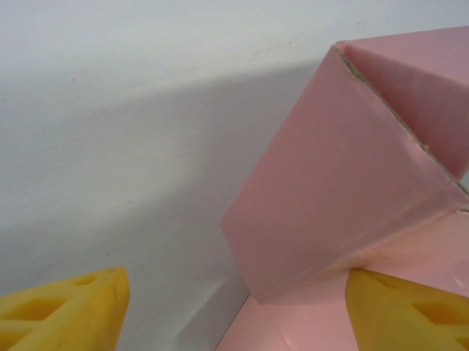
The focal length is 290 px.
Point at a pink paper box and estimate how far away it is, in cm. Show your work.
Position in the image: (323, 219)
Edges: (345, 42), (345, 268)
Size in pixels = 268 - 42 = 226 px
True size ~ 6.4 cm
Distance = focal length * true size / size in pixels = 290 * 6.4 / 226 = 8.2 cm
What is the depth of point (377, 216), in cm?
6.9
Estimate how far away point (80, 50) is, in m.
0.201
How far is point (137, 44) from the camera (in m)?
0.217
